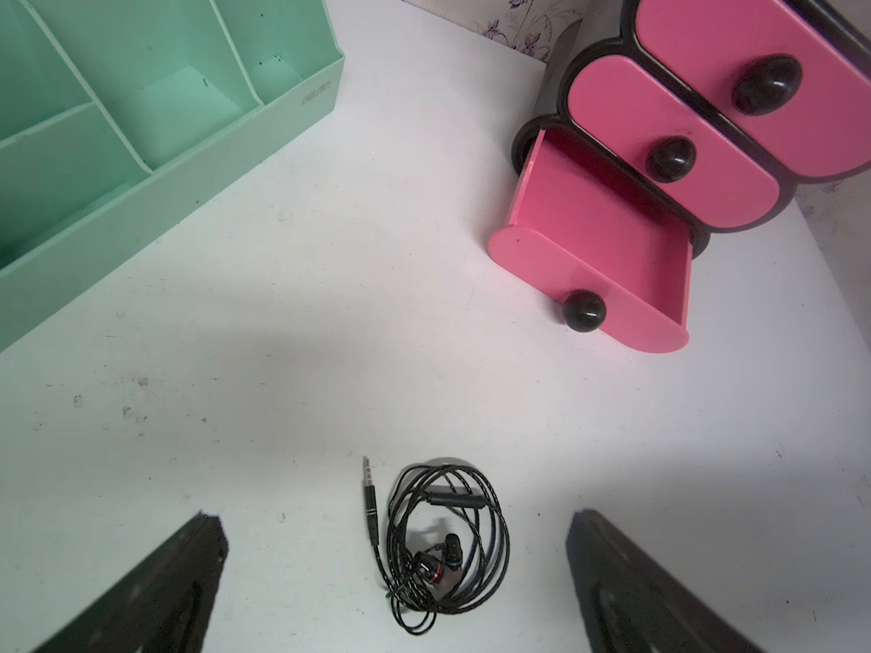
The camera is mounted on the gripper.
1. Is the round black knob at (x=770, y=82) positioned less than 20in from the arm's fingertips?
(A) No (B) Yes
(B)
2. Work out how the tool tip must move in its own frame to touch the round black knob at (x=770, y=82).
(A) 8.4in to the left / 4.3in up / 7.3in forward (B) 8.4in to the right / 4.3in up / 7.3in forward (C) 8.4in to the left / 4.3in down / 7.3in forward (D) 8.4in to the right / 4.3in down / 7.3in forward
(B)
